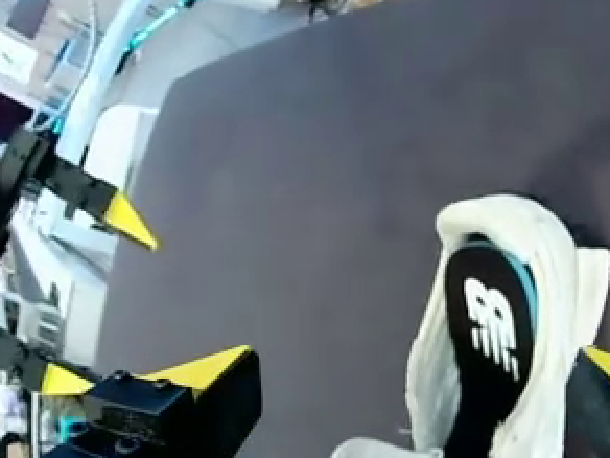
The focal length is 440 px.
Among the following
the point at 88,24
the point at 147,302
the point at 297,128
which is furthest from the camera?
the point at 88,24

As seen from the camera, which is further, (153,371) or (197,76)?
(197,76)

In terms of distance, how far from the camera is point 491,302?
0.697 feet

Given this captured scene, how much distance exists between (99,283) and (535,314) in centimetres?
258.0

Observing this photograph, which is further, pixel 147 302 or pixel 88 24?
pixel 88 24

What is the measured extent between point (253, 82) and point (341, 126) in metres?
0.24

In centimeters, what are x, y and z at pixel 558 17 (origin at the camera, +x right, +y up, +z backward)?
(21.3, 18.4, -30.5)

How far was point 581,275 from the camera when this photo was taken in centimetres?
23.6

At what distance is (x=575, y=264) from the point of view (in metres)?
0.19

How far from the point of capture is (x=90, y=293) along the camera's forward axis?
7.372ft

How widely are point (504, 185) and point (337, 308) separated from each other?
186 millimetres

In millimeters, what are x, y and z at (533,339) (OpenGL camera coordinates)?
(108, -57, -190)

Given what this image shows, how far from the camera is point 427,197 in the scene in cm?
36.2

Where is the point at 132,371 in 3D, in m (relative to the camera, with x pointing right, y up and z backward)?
(-0.310, -0.245, -0.704)

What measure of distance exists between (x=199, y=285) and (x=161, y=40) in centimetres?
382.8

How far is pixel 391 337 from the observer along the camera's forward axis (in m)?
0.35

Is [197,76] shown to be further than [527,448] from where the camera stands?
Yes

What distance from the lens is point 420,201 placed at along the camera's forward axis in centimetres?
36.5

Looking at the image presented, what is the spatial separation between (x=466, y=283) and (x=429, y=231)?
0.13 meters

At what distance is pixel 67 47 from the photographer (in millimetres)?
4672

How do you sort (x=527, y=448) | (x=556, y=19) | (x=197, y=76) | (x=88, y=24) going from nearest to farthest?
(x=527, y=448) → (x=556, y=19) → (x=197, y=76) → (x=88, y=24)

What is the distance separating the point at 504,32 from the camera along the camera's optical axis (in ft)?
1.13

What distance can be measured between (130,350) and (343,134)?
1.792 ft
